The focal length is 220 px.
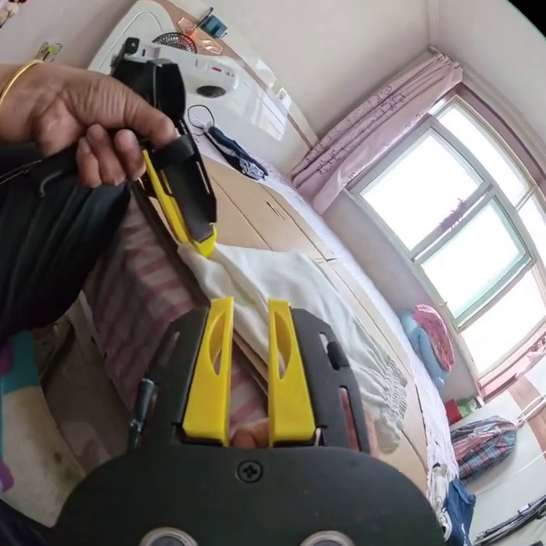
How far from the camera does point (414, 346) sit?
1798 mm

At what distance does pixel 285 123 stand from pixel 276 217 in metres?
1.737

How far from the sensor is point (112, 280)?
0.326 metres

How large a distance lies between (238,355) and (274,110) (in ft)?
7.433

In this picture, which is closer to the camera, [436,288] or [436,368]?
[436,368]

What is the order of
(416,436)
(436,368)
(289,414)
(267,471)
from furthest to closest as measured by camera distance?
(436,368)
(416,436)
(289,414)
(267,471)

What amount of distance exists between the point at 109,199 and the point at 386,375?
1.969ft

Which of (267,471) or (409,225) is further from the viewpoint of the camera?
(409,225)

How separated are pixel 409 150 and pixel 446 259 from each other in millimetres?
1516

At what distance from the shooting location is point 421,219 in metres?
2.508

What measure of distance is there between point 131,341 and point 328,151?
112.21 inches

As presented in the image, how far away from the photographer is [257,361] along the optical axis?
269mm

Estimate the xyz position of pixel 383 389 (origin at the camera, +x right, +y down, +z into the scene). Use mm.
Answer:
(216, 209, 352)

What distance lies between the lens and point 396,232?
8.675 feet

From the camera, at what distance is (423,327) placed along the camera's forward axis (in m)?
1.850

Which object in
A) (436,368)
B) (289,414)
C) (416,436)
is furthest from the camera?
(436,368)

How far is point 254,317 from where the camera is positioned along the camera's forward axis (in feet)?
0.960

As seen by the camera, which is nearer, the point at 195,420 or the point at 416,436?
the point at 195,420

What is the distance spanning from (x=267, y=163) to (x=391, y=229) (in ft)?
5.563

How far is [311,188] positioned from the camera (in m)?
2.659

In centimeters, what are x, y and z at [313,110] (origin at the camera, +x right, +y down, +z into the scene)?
(47.8, -180.6, 211.0)

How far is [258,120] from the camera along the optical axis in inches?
70.39

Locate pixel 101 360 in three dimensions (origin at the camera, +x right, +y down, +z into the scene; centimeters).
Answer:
(-67.3, 32.3, 64.9)
